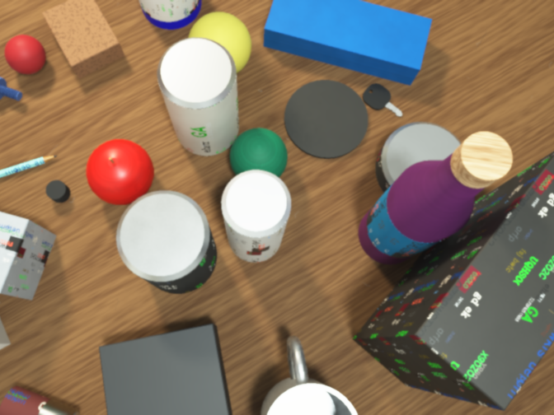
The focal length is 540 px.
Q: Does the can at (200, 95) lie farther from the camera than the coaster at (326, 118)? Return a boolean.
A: False
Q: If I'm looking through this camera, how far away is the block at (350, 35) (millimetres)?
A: 558 mm
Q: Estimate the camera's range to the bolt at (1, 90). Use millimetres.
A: 545 mm
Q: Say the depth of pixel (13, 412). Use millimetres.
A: 454 mm
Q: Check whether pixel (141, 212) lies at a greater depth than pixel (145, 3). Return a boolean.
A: False
